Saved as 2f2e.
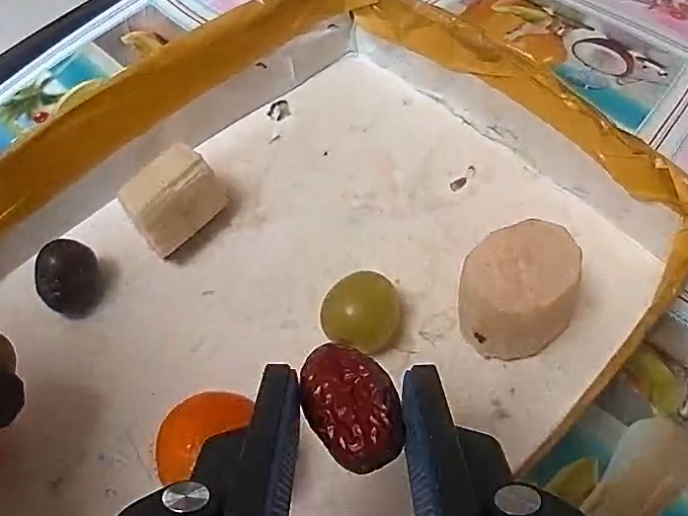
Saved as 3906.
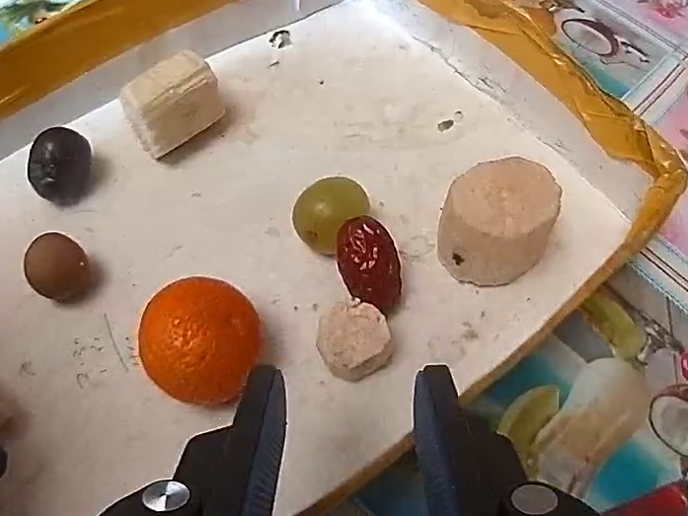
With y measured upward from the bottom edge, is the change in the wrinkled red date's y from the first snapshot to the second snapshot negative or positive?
Positive.
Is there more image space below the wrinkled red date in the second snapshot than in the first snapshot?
Yes.
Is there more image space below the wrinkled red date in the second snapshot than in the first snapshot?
Yes.
